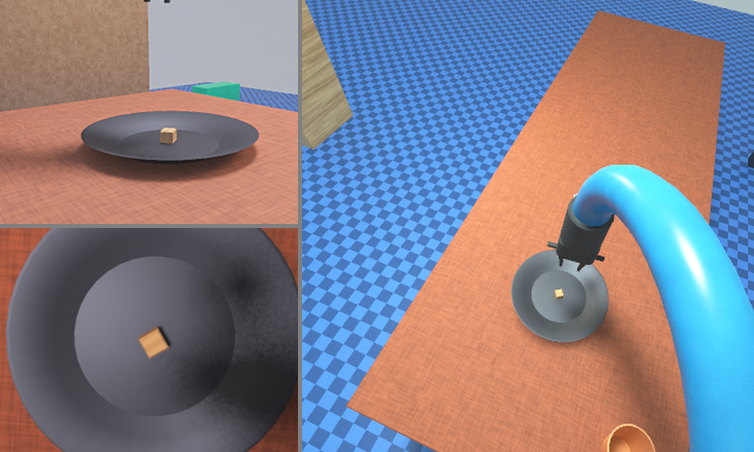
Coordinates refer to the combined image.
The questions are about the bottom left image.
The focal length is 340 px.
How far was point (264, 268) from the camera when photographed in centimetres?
27.1

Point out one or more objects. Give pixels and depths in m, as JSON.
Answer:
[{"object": "block", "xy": [153, 342], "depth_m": 0.271}, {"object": "plate", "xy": [138, 289], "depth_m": 0.283}]

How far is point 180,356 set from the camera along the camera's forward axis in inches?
11.48

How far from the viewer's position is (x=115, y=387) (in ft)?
0.963

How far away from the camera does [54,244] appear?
10.28 inches

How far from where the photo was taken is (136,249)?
27.6 cm

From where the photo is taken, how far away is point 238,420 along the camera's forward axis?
289 mm

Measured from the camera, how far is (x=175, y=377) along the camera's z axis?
294 millimetres

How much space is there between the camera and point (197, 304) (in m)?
0.286
